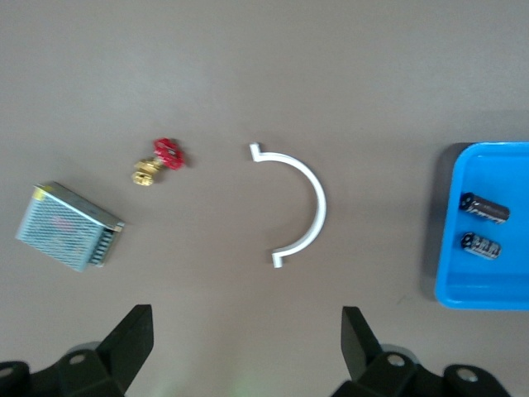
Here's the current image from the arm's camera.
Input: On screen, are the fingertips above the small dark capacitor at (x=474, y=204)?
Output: No.
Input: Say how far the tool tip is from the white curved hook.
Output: 33 cm in a straight line.
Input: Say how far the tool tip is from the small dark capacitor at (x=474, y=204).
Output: 44 cm in a straight line.
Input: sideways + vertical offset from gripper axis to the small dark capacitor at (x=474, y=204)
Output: It's 31 cm right and 3 cm up in the gripper's frame.
